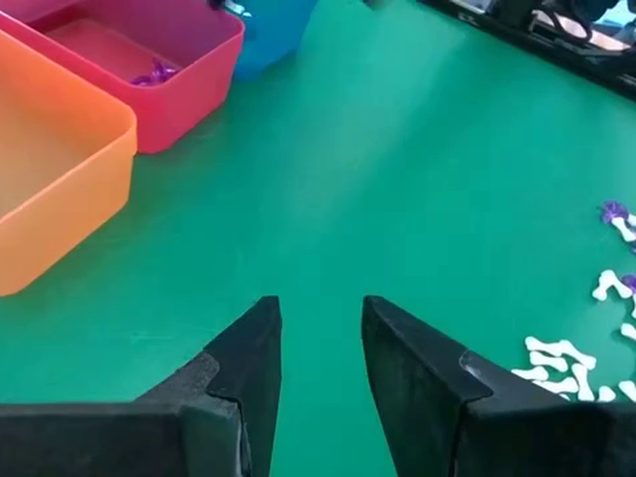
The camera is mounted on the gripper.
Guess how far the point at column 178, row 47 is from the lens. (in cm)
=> Around 38.3 centimeters.
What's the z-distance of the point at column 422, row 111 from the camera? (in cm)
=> Looks like 46.5 centimeters.
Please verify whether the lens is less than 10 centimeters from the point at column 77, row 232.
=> no
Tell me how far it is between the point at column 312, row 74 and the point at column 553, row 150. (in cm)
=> approx 27.4 centimeters
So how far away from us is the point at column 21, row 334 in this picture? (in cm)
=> 22.3 centimeters.
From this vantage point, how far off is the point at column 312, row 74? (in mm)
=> Depth: 452 millimeters.
